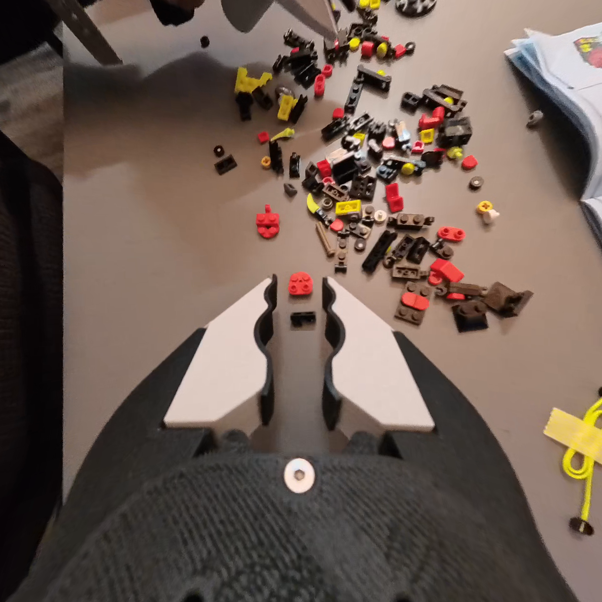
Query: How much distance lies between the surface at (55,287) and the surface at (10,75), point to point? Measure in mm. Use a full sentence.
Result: The vector from the surface at (55,287) to the surface at (10,75) has a length of 2234 millimetres.
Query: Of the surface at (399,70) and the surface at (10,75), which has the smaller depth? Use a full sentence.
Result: Between the surface at (399,70) and the surface at (10,75), the one closer to the camera is the surface at (399,70).
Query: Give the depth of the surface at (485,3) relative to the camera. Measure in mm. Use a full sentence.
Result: The z-distance from the camera to the surface at (485,3) is 196 millimetres.
